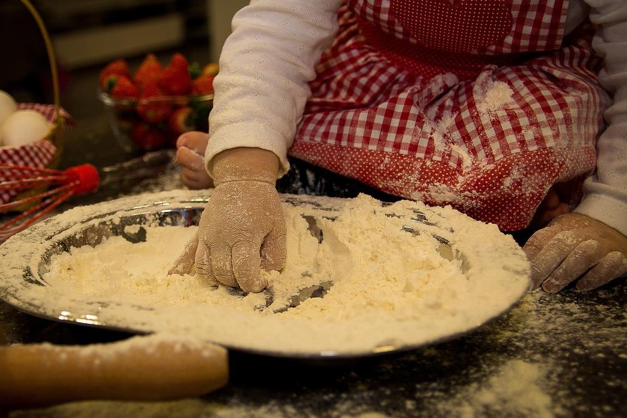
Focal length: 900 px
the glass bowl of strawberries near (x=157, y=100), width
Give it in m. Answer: 0.117 m.
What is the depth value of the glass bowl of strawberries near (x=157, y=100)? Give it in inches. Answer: 37.8 in.
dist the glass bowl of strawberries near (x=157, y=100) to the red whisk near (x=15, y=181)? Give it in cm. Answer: 22.8 cm.
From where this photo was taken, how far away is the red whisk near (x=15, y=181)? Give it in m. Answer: 0.777 m.
